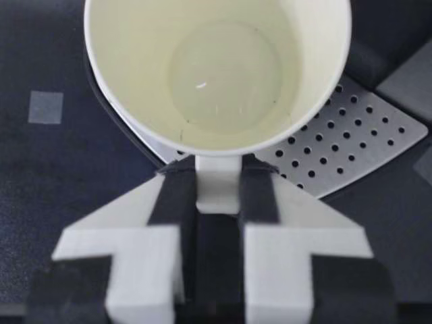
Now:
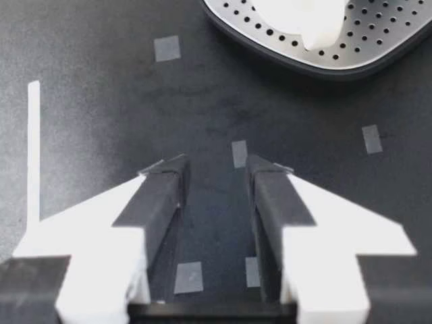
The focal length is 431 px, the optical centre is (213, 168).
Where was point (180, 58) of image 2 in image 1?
[59, 124]
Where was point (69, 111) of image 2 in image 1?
out of view
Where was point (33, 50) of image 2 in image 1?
out of view
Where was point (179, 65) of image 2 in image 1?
[57, 135]
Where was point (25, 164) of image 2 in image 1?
out of view
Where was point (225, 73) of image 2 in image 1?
[111, 161]
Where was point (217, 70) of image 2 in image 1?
[102, 153]
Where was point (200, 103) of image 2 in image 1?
[72, 193]
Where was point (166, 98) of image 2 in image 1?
[30, 176]
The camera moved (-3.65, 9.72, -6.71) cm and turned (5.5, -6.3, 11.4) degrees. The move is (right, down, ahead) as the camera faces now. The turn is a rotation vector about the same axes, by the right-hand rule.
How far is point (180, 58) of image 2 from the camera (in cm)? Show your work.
Match in image 1: (59, 124)
Lens distortion: small
Without the rotation = (59, 124) rotated by (-5.5, 6.3, -11.4) degrees = (109, 192)
Disparity in y = 192 - 58 = 134 px
Pixels from centre = 192 - 168 = 24 px
Depth = (focal length * move down - pixels from centre * move ahead) / disparity = (431 * 9.72 - 24 * (-6.71)) / 134 = (4189.32 - (-161.04)) / 134 = 4350.36 / 134 = 32.5 cm
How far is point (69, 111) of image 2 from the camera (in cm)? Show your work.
Match in image 1: out of view, so can't triangulate
Depth by eye ≈ 32.7 cm
